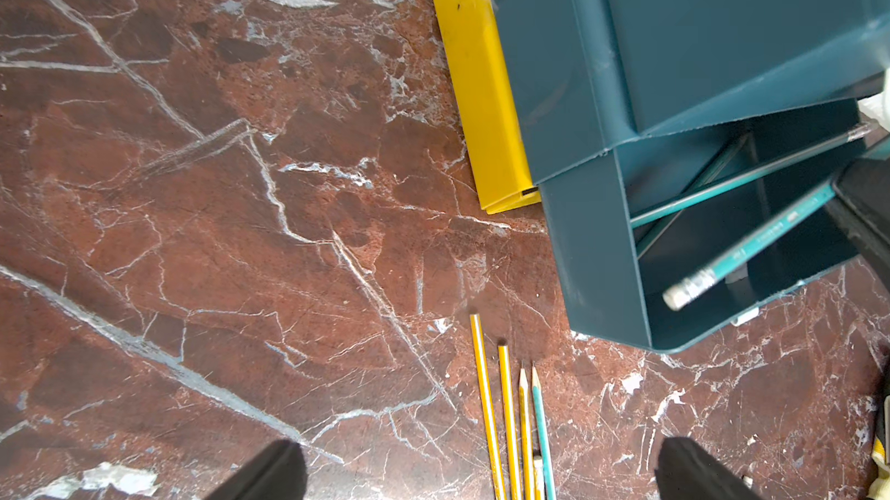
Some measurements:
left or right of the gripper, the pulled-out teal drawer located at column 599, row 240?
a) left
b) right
b

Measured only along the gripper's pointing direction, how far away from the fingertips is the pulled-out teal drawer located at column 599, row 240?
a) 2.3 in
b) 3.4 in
b

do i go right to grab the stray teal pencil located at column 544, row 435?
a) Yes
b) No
a

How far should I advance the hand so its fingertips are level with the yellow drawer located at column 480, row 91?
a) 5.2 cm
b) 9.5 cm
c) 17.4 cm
c

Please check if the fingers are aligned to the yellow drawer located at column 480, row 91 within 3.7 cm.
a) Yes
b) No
b

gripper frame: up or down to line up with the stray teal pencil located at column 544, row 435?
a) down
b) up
a

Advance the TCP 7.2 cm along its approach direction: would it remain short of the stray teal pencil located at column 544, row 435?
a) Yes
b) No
a

